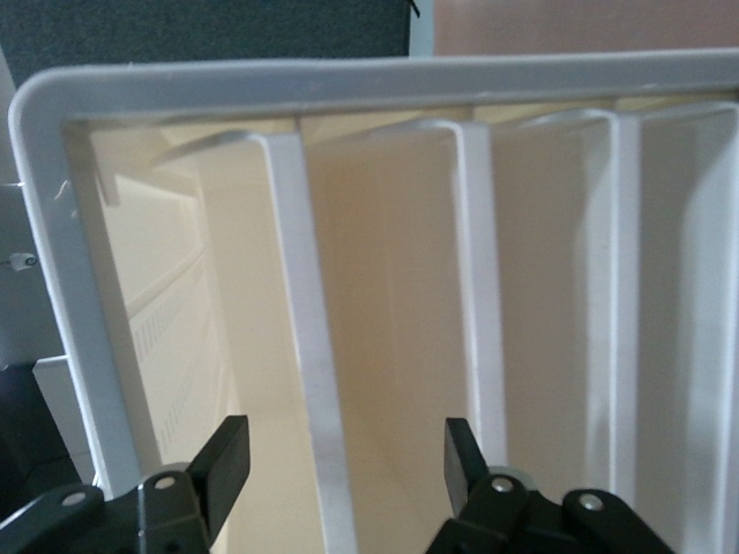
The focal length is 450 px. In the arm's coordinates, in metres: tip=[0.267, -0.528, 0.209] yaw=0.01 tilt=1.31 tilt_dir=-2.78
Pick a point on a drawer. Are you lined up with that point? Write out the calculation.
Drawer: pixel (318, 346)
Going straight down, the gripper lands at: (488, 418)
Gap right in the image ≈ -0.003 m
Gap up in the image ≈ 0.045 m
Image right, in the arm's axes = (cos(yaw), sin(yaw)) = (cos(0.01), sin(0.01)) = (1.000, 0.010)
Image up, in the arm's axes = (-sin(yaw), cos(yaw)) = (-0.010, 1.000)
Move = gap right × image right + gap up × image up = -0.003 × (1.000, 0.010) + 0.045 × (-0.010, 1.000) = (-0.003, 0.045) m
New position = tip + move = (0.267, -0.528) + (-0.003, 0.045) = (0.264, -0.483) m
Length of the move = √((-0.003)² + 0.045²) = 0.045 m
Lined up (within 0.02 m)? 0.045 ≥ 0.02, so no
